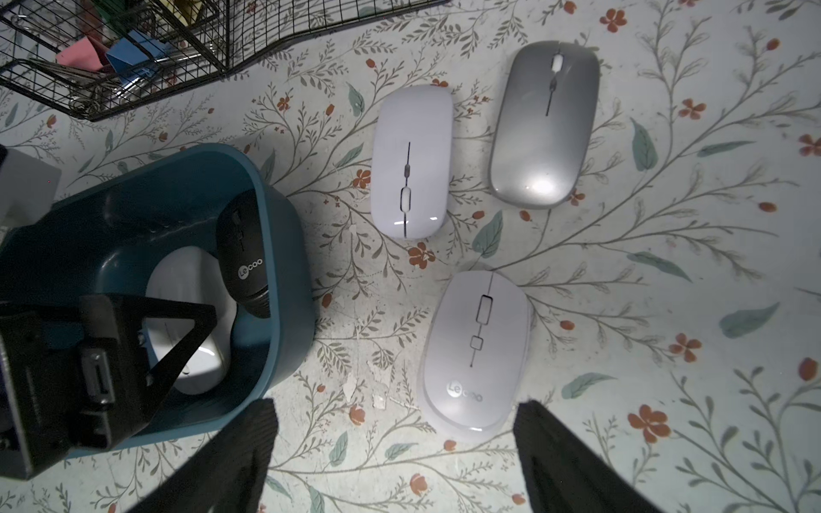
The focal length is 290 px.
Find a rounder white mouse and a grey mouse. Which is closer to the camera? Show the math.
Rounder white mouse: at (186, 278), depth ≈ 22.8 cm
Grey mouse: at (551, 91), depth ≈ 18.6 cm
Depths: 18.6 < 22.8
Answer: grey mouse
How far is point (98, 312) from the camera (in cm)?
14.2
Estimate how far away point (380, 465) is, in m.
0.201
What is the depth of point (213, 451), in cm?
7.0
